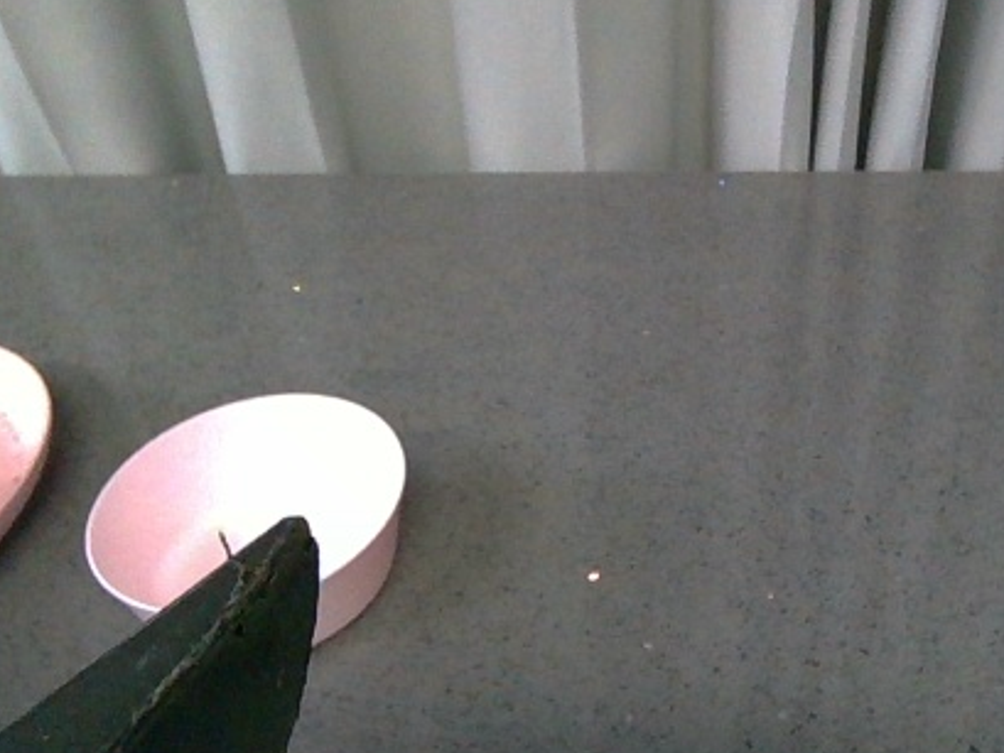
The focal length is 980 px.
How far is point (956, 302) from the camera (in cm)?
57.3
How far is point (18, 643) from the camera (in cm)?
37.0
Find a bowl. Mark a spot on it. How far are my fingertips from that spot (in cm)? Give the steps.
Where the fingertips would meet: at (718, 545), depth ≈ 10.0 cm
Bowl: at (256, 462), depth ≈ 42.6 cm
Ahead = object depth − fingertip depth = 42.6 − 10.0 = 32.6 cm
Right of the fingertips ≈ -17.6 cm
Down from the fingertips ≈ 3.7 cm
Straight-line distance = √(ahead² + right² + down²) = √(32.6² + (-17.6)² + 3.7²) = 37.2 cm
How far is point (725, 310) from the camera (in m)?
0.57
